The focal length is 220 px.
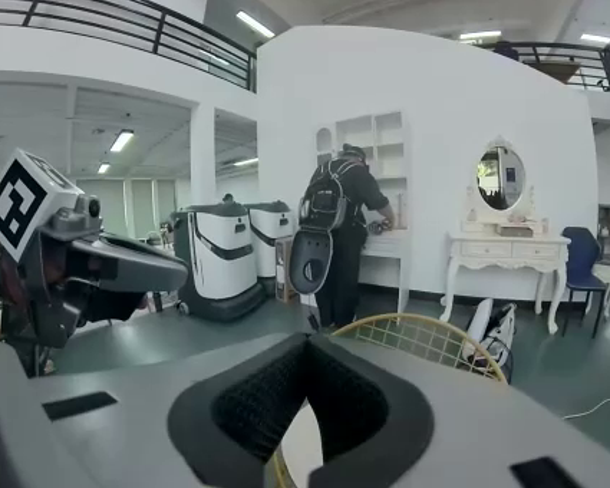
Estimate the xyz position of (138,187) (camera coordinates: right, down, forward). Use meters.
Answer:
(-4.797, -1.571, 5.293)

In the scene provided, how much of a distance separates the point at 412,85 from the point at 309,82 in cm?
122.1

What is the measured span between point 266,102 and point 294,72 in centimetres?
58.3

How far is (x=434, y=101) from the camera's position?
1.583 m

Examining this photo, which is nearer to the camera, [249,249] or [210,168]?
[249,249]

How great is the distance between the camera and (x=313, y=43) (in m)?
2.103

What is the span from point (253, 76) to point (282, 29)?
2489 millimetres

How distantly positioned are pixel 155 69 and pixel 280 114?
5.158 feet

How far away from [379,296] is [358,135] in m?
1.663

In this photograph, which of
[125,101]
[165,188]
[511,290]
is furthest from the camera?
[165,188]

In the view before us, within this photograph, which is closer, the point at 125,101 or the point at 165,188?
the point at 125,101

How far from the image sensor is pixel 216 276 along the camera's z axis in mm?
1764

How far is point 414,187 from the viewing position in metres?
1.853

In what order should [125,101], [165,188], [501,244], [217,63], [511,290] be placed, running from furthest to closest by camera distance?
[165,188], [217,63], [125,101], [511,290], [501,244]

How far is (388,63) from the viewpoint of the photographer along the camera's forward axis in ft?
5.616

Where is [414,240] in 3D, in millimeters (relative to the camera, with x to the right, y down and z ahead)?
(1039, -27, 1944)

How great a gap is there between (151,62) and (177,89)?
0.421 m

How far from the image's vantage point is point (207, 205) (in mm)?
1784

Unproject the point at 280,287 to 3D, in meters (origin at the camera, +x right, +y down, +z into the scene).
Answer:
(-0.253, 0.454, 2.234)

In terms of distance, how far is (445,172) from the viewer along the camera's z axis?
167.7cm

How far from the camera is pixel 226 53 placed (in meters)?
2.521

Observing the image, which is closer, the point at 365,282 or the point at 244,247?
the point at 244,247

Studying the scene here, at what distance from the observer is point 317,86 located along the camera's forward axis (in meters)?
2.176
